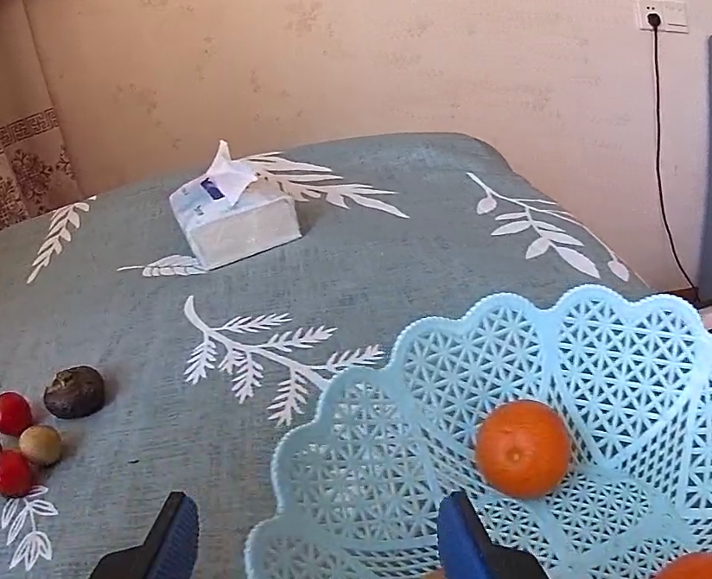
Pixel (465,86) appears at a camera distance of 46.6 inches.
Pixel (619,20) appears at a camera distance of 44.0 inches.
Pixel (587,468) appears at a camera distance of 8.0 inches.
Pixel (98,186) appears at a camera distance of 47.0 inches.
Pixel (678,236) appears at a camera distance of 55.0 inches.
